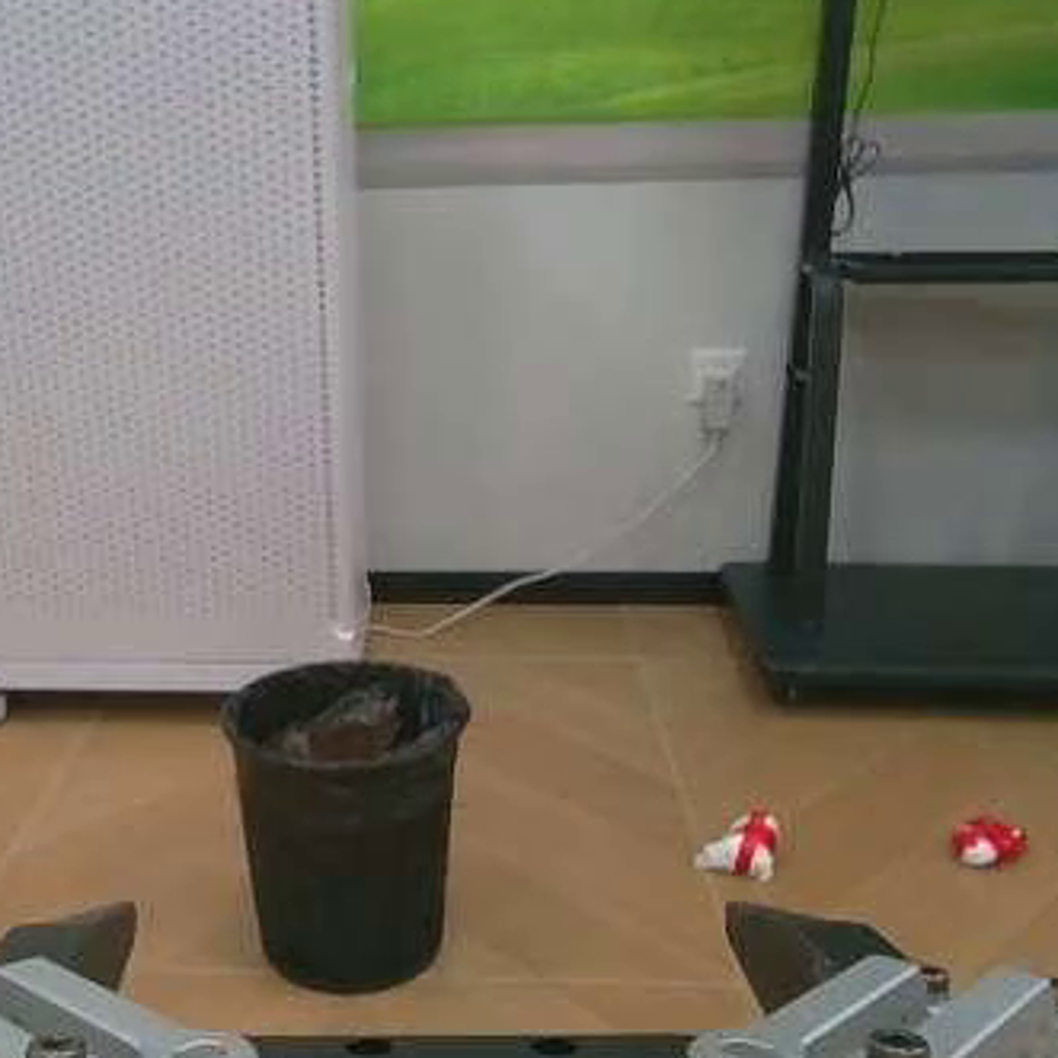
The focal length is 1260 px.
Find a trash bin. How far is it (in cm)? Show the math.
Pixel: (350, 823)
Edges: (345, 660), (345, 992)
Span in the image = 992 - 660 = 332 px
True span ≈ 32.6 cm
Depth = focal length · true span / span in the image = 1260 · 32.6 / 332 = 123.7 cm
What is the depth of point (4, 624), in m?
1.75
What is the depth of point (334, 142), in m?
1.46
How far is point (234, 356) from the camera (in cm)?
156.1
